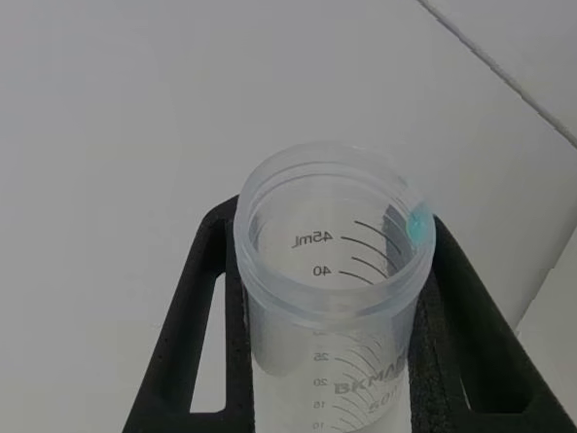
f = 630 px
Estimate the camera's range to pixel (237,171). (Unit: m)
0.364
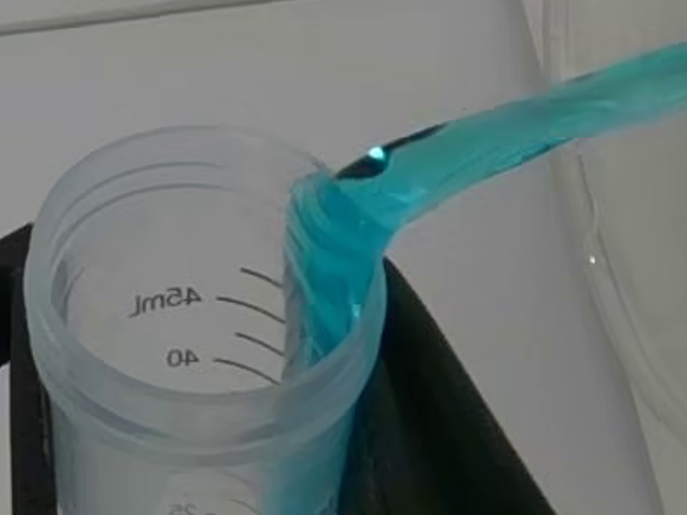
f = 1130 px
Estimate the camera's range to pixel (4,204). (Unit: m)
0.373
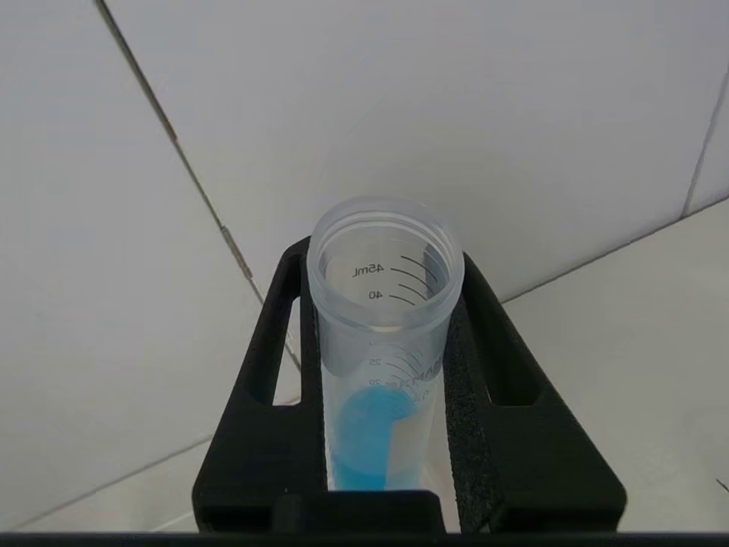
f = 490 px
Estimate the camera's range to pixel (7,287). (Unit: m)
0.270
